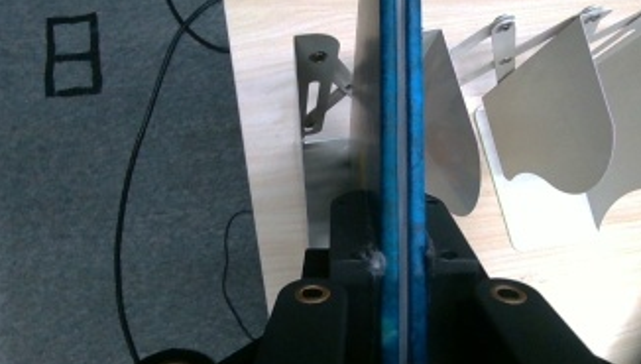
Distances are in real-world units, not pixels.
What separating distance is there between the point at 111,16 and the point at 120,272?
1.975 ft

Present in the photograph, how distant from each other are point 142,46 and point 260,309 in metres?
0.676

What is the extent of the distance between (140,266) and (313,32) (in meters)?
0.749

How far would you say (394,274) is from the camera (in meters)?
0.077

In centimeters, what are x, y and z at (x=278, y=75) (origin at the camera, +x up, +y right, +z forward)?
(9.3, -3.6, 38.0)

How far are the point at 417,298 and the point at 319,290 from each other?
0.059ft

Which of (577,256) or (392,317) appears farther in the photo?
(577,256)

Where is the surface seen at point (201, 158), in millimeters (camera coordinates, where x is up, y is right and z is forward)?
(53, -271, 1002)

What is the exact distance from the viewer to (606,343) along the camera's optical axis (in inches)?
13.95

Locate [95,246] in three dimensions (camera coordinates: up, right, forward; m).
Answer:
(-0.142, -0.487, 0.951)

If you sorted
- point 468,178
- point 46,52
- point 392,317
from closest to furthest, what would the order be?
point 392,317
point 468,178
point 46,52

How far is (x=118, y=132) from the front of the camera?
1.002 meters

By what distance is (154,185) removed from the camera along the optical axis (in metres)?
0.984

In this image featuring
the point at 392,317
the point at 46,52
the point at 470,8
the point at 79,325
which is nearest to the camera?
the point at 392,317

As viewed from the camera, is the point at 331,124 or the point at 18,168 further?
the point at 18,168

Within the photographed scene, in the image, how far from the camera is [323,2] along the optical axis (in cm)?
40.0

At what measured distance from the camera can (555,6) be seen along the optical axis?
0.420 meters

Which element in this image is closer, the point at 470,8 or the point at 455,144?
the point at 455,144

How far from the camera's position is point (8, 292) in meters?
0.923

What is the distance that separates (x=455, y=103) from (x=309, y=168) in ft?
0.537

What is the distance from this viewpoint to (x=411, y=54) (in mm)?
84

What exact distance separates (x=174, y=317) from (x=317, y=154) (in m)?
0.718

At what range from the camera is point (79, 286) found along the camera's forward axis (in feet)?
3.061
